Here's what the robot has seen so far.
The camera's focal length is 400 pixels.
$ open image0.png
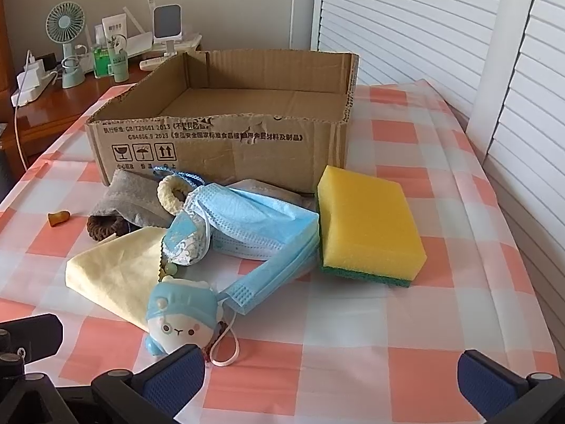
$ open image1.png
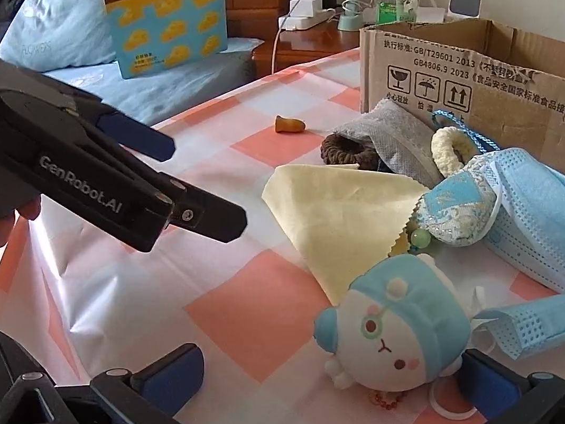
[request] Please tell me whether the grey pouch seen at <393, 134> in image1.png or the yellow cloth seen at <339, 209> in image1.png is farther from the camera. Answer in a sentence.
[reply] Between the yellow cloth seen at <339, 209> in image1.png and the grey pouch seen at <393, 134> in image1.png, the one that lies farther from the camera is the grey pouch.
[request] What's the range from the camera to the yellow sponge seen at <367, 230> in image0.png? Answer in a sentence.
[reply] The camera is separated from the yellow sponge seen at <367, 230> in image0.png by 269 mm.
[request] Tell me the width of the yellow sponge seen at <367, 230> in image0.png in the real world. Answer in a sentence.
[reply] To grasp the yellow sponge seen at <367, 230> in image0.png, the gripper must open about 74 mm.
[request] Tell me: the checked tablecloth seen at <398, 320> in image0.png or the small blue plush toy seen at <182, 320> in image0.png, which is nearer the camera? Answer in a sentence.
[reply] The nearer to the camera, of the checked tablecloth seen at <398, 320> in image0.png and the small blue plush toy seen at <182, 320> in image0.png, is the small blue plush toy.
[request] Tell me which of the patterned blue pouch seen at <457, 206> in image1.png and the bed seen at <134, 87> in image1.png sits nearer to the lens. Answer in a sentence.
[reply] For the patterned blue pouch seen at <457, 206> in image1.png versus the bed seen at <134, 87> in image1.png, closer to the camera is the patterned blue pouch.
